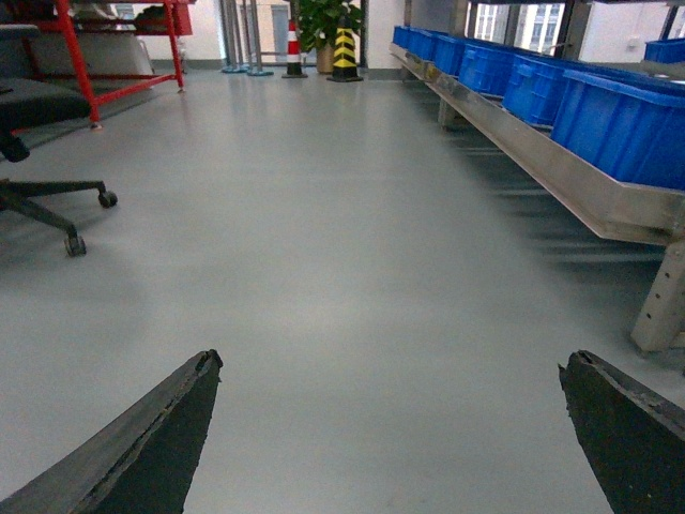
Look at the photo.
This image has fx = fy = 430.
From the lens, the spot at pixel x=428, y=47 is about eight feet away.
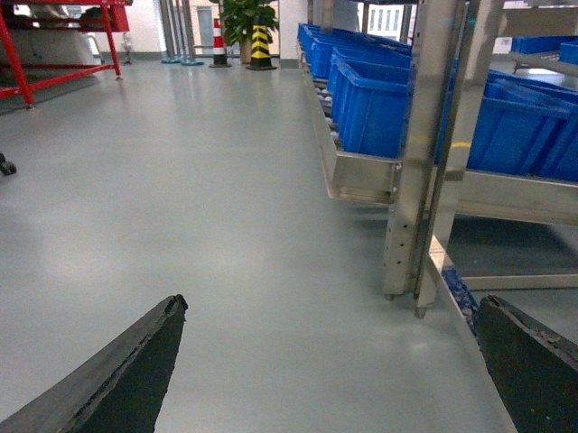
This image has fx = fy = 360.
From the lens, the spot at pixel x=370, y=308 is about three feet away.
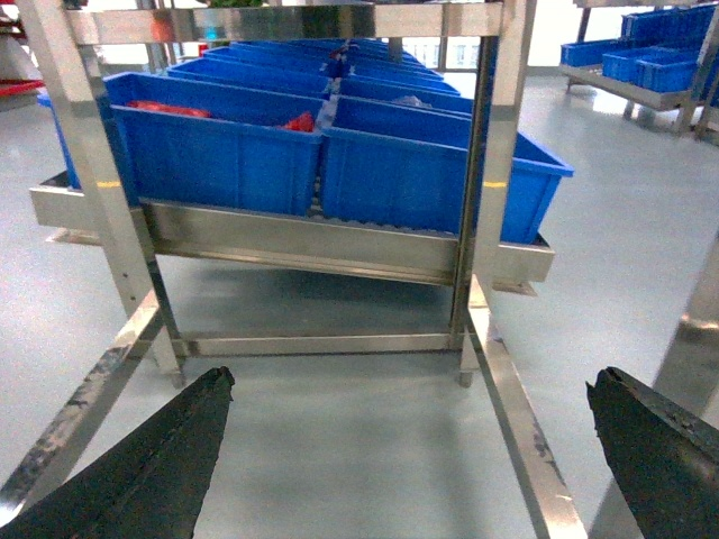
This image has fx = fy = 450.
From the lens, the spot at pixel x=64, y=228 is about three feet away.
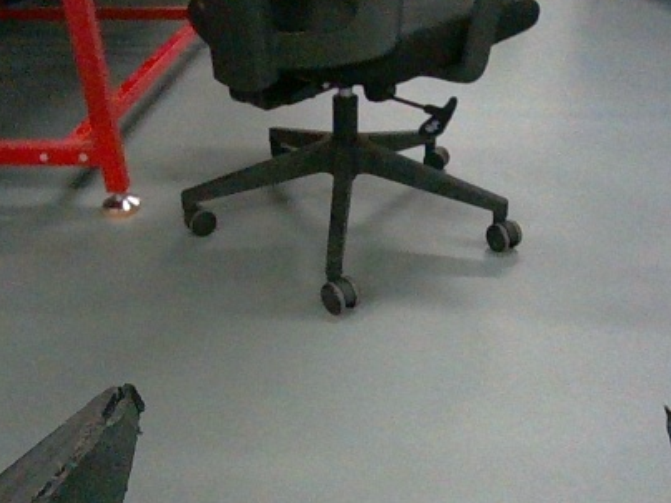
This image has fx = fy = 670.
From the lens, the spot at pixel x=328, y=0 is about three feet away.
